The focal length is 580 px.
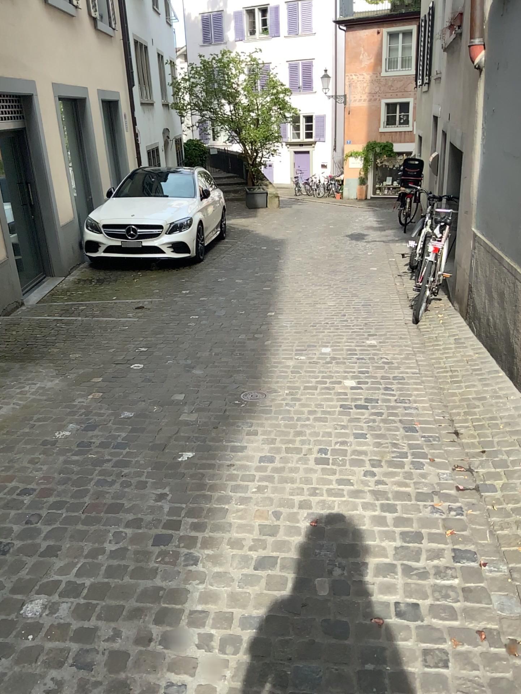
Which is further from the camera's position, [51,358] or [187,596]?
[51,358]

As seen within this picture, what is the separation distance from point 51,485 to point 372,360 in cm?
253

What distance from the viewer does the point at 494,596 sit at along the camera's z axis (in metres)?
2.11

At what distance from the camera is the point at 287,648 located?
1.92 metres

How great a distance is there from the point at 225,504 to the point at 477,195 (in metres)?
3.40

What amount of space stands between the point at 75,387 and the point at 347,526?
237 cm

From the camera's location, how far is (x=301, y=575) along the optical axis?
223 cm

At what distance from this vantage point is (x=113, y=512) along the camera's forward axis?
8.65 ft

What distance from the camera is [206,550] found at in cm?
237

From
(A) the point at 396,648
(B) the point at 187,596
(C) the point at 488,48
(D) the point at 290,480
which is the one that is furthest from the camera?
(C) the point at 488,48

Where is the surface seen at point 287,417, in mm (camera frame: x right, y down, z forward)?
(167, 435, 3557)

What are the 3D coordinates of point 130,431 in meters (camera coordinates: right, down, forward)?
(-0.77, 0.50, 3.43)

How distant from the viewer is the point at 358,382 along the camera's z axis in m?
4.05

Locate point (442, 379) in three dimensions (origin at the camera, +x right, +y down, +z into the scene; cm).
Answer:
(125, 23, 399)

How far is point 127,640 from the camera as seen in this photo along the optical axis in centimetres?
195

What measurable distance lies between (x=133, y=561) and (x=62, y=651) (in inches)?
17.8

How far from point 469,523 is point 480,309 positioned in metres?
2.47

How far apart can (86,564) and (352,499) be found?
120 centimetres

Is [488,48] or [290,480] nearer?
[290,480]

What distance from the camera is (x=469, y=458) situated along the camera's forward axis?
9.83 ft

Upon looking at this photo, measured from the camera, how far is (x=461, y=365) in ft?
13.8

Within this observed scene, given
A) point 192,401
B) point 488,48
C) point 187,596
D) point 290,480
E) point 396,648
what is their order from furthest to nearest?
point 488,48, point 192,401, point 290,480, point 187,596, point 396,648
